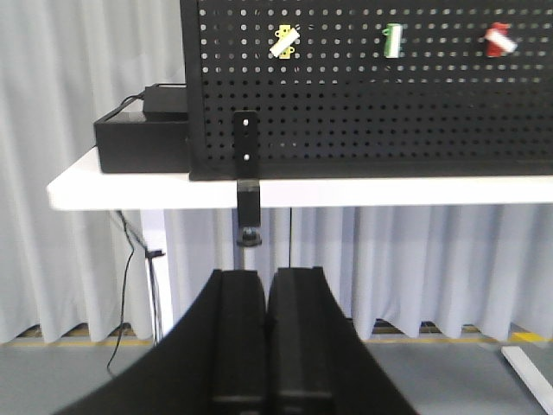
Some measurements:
Question: Pixel [182, 344] is how far from the camera?
A: 0.08 m
B: 0.17 m
Answer: A

Question: In this picture, how far from the camera is pixel [408, 323]?
A: 2.39 m
B: 1.48 m
Answer: B

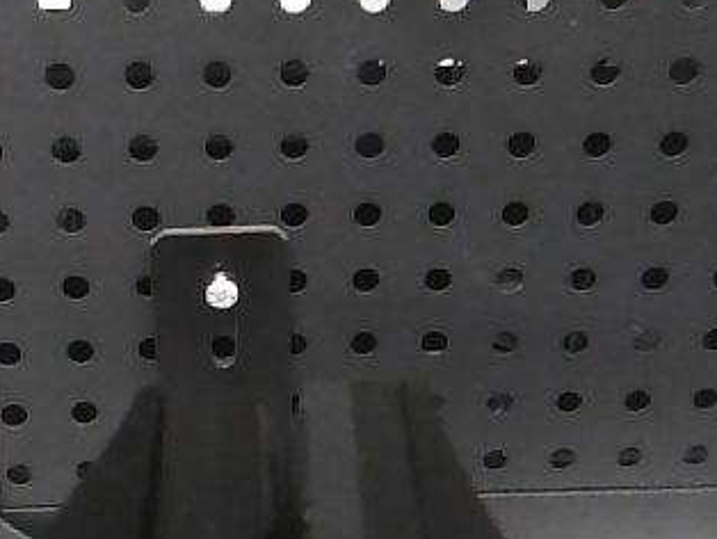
Question: Pixel [524, 441] is how far from the camera?
A: 0.06 m
B: 0.27 m
C: 0.13 m
D: 0.03 m
Answer: B

Question: In this picture, how far from the camera is pixel [7, 476]?
A: 0.44 m
B: 0.26 m
Answer: B

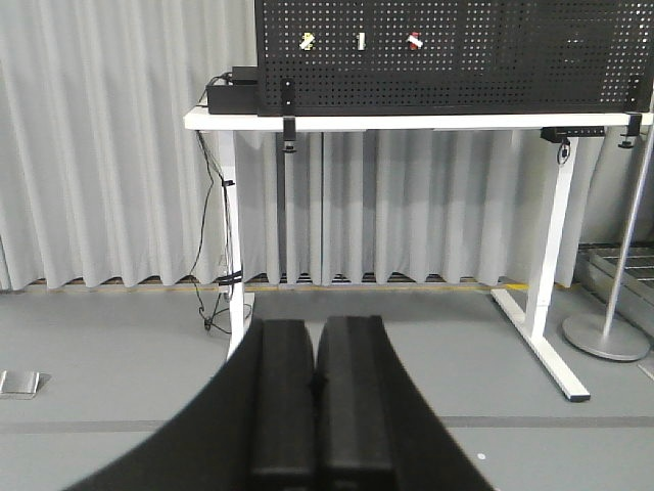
Question: Pixel [38, 284] is how far from the camera?
A: 3.98 m
B: 2.15 m
Answer: B

Question: In this picture, how far from the camera is pixel [497, 193]?
A: 2.05 m
B: 13.46 m
C: 3.83 m
D: 7.19 m
Answer: A

